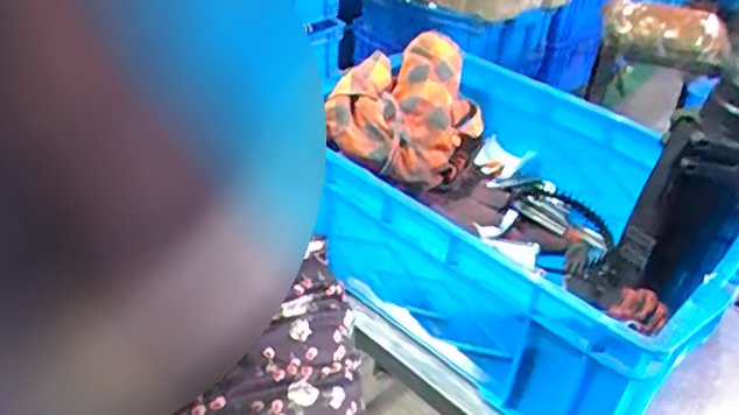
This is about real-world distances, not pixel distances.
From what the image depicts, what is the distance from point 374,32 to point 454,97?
3.766 feet

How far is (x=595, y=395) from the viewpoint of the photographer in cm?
56.2

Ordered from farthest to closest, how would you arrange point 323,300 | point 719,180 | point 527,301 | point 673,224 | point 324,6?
point 324,6, point 673,224, point 719,180, point 527,301, point 323,300

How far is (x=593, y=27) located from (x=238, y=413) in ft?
5.213

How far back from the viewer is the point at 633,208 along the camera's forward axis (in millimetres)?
763

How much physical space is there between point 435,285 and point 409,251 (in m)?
0.038

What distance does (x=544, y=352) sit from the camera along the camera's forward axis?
572 millimetres

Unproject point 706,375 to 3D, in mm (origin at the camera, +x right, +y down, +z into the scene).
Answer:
(348, 174, 705)

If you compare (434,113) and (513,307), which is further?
(434,113)

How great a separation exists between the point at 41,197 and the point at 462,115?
2.102ft

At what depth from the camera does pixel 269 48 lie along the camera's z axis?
1.487 meters

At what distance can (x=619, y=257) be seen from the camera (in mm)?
687

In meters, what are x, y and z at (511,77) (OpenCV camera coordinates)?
(0.166, -0.152, 0.801)

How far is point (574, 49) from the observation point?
180.0cm

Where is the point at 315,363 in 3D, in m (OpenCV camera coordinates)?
(-0.021, 0.059, 0.260)

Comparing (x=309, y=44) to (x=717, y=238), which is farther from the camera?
(x=309, y=44)

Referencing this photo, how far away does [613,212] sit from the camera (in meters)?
0.788

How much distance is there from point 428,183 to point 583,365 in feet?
0.855

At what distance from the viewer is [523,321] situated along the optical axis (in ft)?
1.853

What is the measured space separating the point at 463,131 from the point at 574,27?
3.591 feet

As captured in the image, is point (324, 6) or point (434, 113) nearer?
point (434, 113)

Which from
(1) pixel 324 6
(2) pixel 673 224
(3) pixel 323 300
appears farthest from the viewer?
(1) pixel 324 6

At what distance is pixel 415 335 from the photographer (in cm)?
67.3
